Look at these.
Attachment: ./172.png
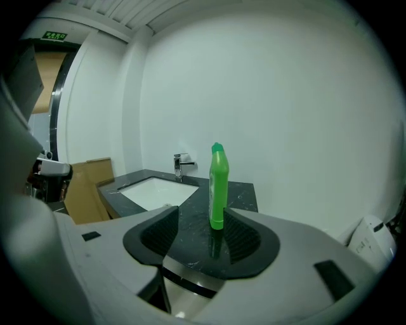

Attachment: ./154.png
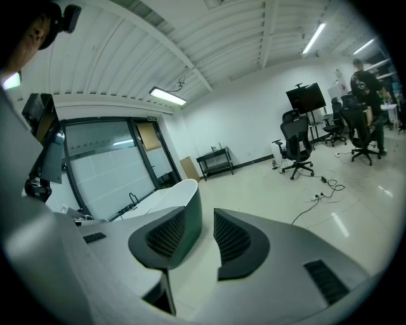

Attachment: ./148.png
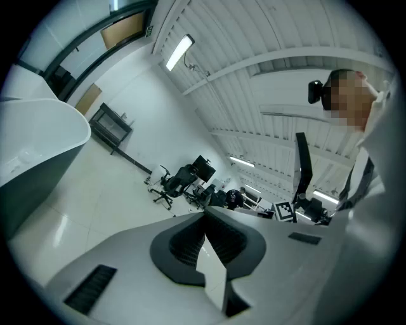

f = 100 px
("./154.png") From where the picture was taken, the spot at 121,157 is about 175 cm away.
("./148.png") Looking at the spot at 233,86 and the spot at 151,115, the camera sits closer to the spot at 233,86.
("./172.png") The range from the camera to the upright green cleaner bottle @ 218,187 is 21 cm.
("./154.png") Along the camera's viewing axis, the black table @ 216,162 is 328 cm out.
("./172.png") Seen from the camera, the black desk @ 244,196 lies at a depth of 40 cm.
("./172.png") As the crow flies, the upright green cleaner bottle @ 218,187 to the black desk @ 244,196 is 26 cm.
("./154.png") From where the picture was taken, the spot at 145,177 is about 216 cm away.
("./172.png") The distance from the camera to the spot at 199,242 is 20 cm.
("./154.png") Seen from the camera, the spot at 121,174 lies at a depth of 168 cm.
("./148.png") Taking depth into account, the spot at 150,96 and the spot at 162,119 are 76 cm apart.
